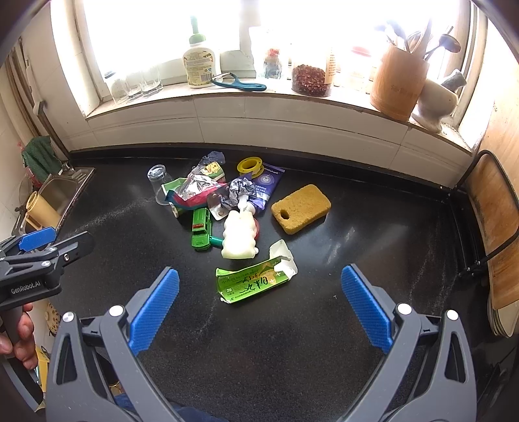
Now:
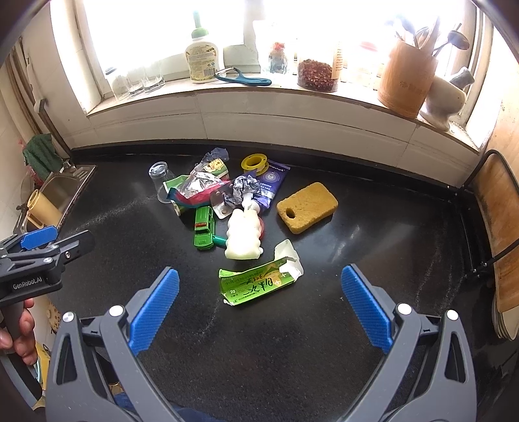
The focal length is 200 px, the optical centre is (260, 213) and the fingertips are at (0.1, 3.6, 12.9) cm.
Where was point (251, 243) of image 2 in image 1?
[246, 243]
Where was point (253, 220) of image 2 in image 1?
[249, 221]
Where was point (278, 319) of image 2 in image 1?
[273, 317]
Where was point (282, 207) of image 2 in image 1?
[276, 208]
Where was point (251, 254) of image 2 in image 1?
[247, 254]
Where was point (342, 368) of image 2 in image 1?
[337, 365]
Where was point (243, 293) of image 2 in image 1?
[239, 292]
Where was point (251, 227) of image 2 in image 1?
[247, 227]
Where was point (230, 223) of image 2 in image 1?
[226, 224]
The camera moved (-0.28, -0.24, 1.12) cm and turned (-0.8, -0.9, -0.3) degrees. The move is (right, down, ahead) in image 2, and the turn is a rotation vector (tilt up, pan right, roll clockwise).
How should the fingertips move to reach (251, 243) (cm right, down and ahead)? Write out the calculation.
Match in image 1: (246, 243)
Lens distortion: small
With the camera's turn undone = (246, 243) rotated by (0.8, 0.9, 0.3) degrees = (249, 240)
Disparity in y = 240 - 243 = -3 px, too small to triangulate
Depth by eye ≈ 28.7 cm
Right of the camera = (x - centre x) × depth / focal length = (251 - 260) × 28.7 / 200 = -1.3 cm
Down from the camera = (y - centre y) × depth / focal length = (243 - 213) × 28.7 / 200 = 4.3 cm
From the fingertips = (right, down, depth) - fingertips = (-1.3, 4.3, 28.7) - (0.1, 3.6, 12.9) = (-1.4, 0.7, 15.8) cm
Is that point where the fingertips would close? no
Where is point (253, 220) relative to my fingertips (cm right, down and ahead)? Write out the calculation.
Match in image 1: (249, 221)
Lens distortion: small
With the camera's turn undone = (249, 221) rotated by (0.8, 0.9, 0.3) degrees = (252, 218)
Disparity in y = 218 - 220 = -2 px, too small to triangulate
Depth by eye ≈ 30.9 cm
Right of the camera = (x - centre x) × depth / focal length = (253 - 260) × 30.9 / 200 = -1.1 cm
Down from the camera = (y - centre y) × depth / focal length = (220 - 213) × 30.9 / 200 = 1.1 cm
From the fingertips = (right, down, depth) - fingertips = (-1.1, 1.1, 30.9) - (0.1, 3.6, 12.9) = (-1.2, -2.5, 18.0) cm
Is that point where the fingertips would close? no
